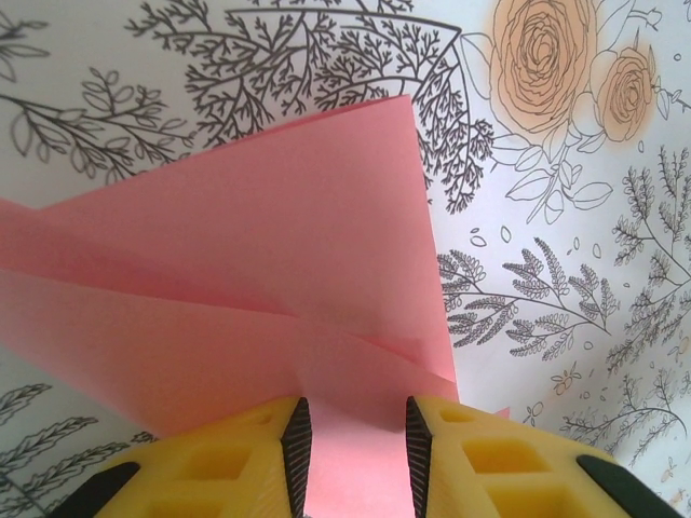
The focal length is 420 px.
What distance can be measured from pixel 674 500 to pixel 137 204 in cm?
33.4

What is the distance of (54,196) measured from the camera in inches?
2.42

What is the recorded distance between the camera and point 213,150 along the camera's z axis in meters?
0.071

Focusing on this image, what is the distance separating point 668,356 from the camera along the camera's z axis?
0.194m

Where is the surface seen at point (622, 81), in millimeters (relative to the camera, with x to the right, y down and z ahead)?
(81, -53, 123)

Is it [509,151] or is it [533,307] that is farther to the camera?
[533,307]

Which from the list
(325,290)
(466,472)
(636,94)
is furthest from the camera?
(636,94)

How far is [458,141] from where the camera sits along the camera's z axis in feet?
0.320

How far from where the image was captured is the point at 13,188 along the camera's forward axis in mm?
59

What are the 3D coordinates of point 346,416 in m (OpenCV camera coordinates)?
(-0.001, 0.036, 0.096)

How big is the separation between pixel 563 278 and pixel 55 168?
0.440 feet

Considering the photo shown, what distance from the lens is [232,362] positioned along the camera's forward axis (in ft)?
0.263

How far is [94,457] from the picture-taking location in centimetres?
7.4

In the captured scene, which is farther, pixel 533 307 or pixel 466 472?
pixel 533 307

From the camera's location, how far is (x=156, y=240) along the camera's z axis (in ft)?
0.223

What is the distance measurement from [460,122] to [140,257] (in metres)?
0.073

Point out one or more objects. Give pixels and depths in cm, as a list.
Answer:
- paper (270, 269): 7.8 cm

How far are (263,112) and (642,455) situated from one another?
0.245 m
